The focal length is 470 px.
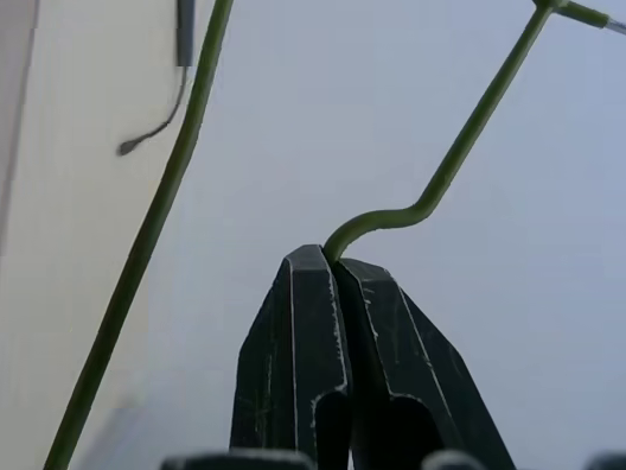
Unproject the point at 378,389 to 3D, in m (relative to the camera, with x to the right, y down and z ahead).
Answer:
(0.009, 0.020, 0.061)

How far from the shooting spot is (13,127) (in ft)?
0.911

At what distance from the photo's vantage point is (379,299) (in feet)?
0.235

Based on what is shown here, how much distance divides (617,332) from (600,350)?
3.2cm

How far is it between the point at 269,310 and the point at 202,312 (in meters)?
0.637

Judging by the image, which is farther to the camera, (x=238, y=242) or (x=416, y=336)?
(x=238, y=242)

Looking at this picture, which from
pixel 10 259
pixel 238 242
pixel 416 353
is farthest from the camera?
pixel 238 242

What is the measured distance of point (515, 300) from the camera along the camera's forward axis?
2.066 ft

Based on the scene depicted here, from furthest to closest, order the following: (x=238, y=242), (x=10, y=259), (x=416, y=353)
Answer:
(x=238, y=242)
(x=10, y=259)
(x=416, y=353)

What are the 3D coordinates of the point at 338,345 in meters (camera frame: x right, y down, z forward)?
(0.003, 0.015, 0.064)

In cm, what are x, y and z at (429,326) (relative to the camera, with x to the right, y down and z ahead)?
(1.7, 1.3, 6.9)

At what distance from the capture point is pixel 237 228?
676mm

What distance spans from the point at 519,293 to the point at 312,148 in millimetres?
342

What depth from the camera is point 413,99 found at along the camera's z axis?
26.58 inches

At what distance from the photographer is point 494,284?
0.624 metres

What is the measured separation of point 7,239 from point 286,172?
421 mm

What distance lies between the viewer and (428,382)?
2.41 inches

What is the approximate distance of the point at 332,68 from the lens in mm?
664

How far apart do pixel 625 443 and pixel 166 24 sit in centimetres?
81.0

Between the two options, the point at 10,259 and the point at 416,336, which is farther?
the point at 10,259

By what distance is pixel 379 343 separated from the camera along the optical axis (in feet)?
0.212

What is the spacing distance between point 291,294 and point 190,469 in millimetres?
30
